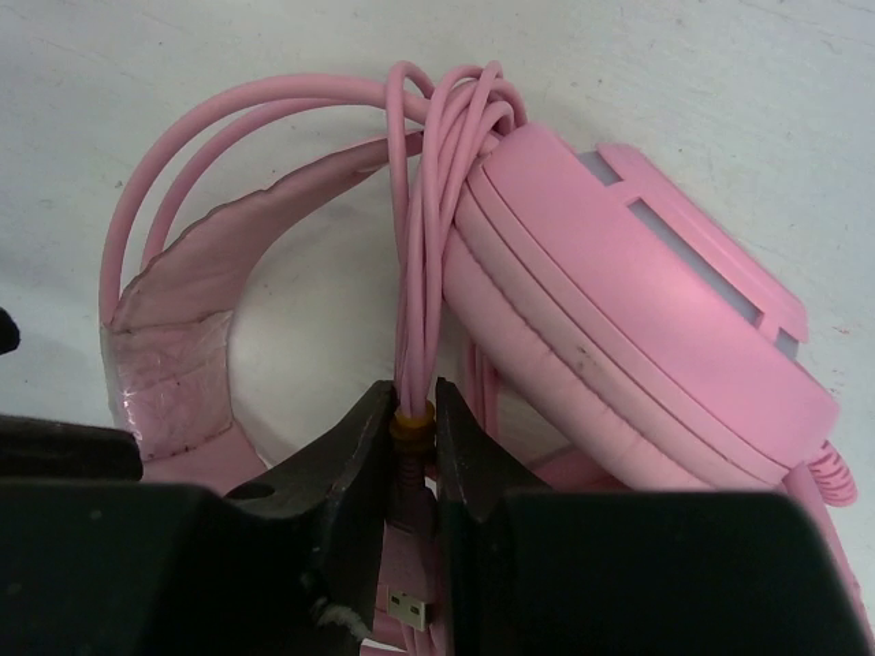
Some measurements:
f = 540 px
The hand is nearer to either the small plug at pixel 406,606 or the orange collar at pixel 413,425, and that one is the orange collar.
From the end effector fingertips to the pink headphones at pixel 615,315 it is 67 mm.
